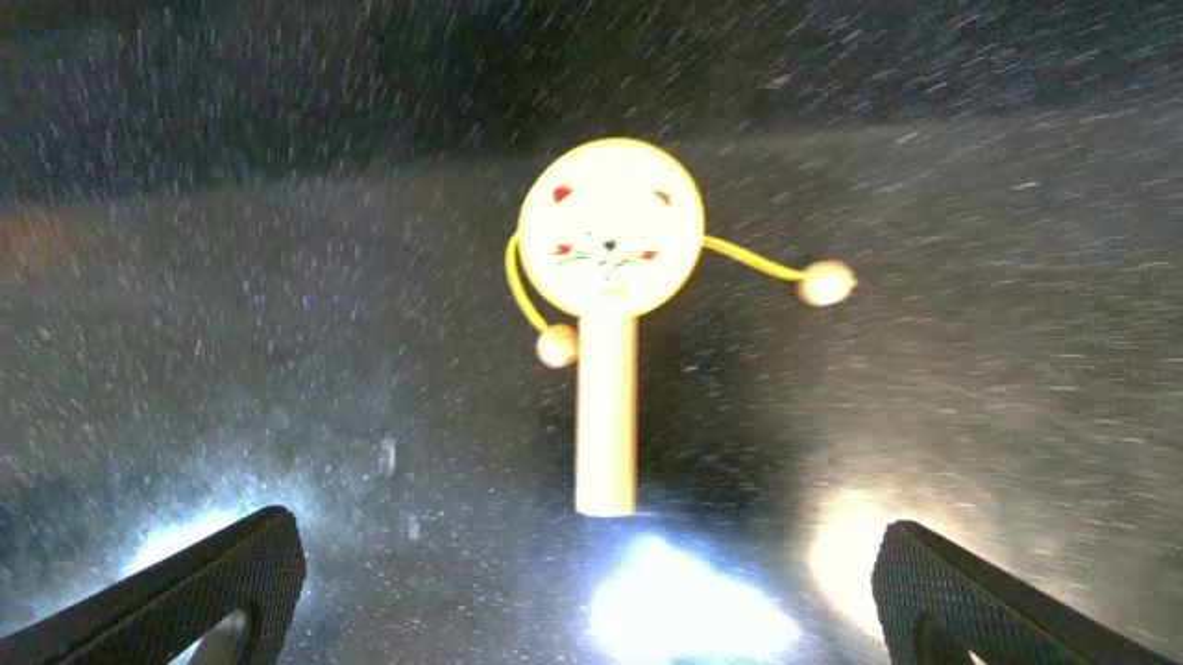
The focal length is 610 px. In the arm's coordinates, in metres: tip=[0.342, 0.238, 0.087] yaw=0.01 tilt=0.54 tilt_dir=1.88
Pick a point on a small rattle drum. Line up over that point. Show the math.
Small rattle drum: pixel (607, 370)
Spot straight below the gripper: (631, 459)
Error right in the image ≈ -0.006 m
Error up in the image ≈ 0.023 m
Image right, in the arm's axes = (cos(yaw), sin(yaw)) = (cos(0.01), sin(0.01)) = (1.000, 0.010)
Image up, in the arm's axes = (-sin(yaw), cos(yaw)) = (-0.010, 1.000)
Move = error right × image right + error up × image up = -0.006 × (1.000, 0.010) + 0.023 × (-0.010, 1.000) = (-0.006, 0.023) m
Target = tip + move = (0.342, 0.238) + (-0.006, 0.023) = (0.336, 0.261) m
Length of the move = √((-0.006)² + 0.023²) = 0.024 m
Lined up to begin with (within 0.02 m)? 0.024 ≥ 0.02, so no
